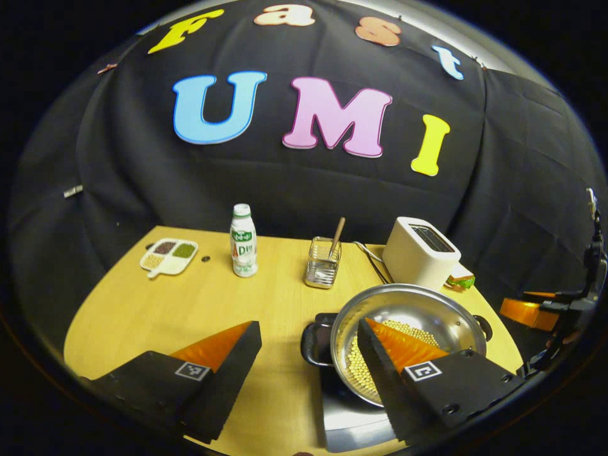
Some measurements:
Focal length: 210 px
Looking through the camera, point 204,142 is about 60.4 cm away.
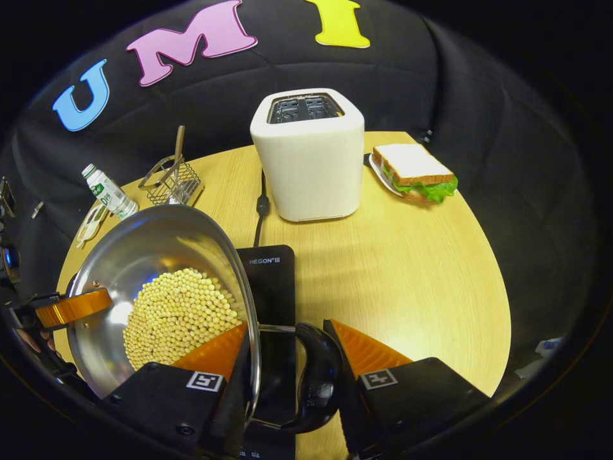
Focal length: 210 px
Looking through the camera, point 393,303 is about 21.1 cm away.
